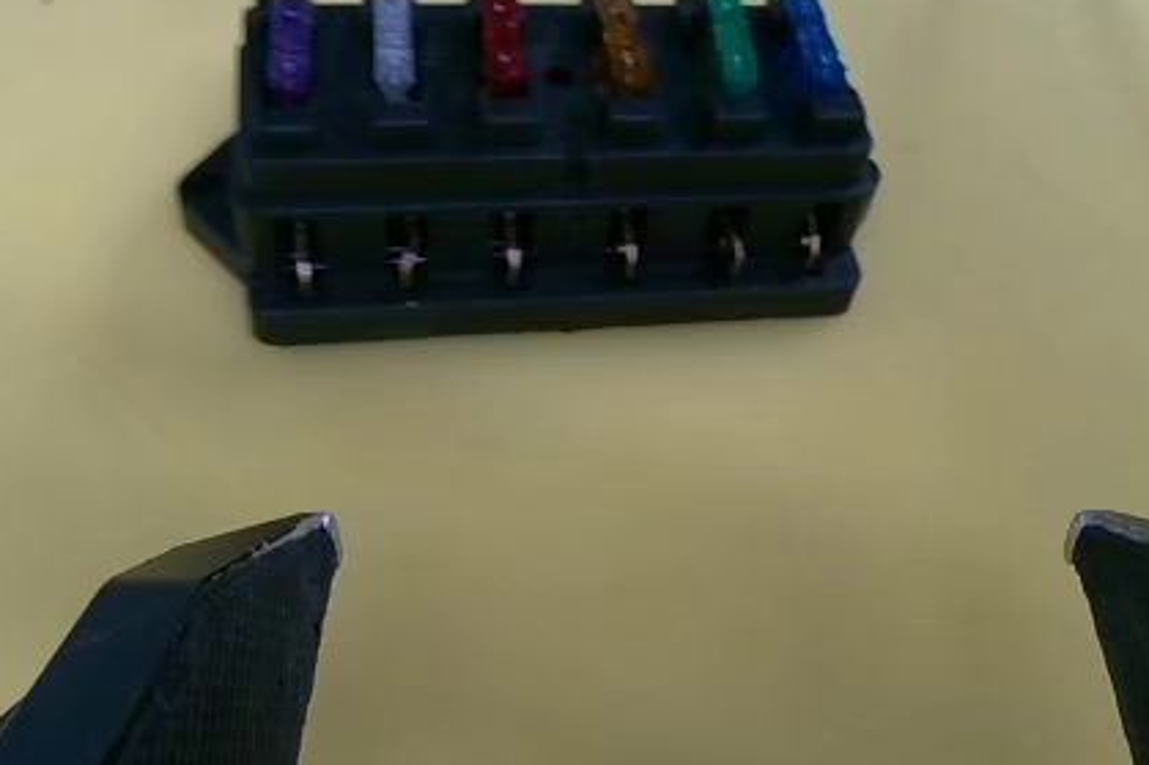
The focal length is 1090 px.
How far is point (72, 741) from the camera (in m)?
0.061
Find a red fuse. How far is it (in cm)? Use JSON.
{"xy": [503, 15], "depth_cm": 15.1}
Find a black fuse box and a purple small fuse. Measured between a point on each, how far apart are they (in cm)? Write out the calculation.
Black fuse box: at (442, 207), depth: about 14.8 cm
Purple small fuse: at (289, 6), depth: about 14.9 cm
Offset in the image plane: about 3.6 cm
Depth offset = 14.9 - 14.8 = 0.1 cm
Total distance = sqrt(offset in the image plane^2 + depth offset^2) = sqrt(3.6^2 + 0.1^2) = 3.6 cm
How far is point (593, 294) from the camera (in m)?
0.161
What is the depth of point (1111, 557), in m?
0.096
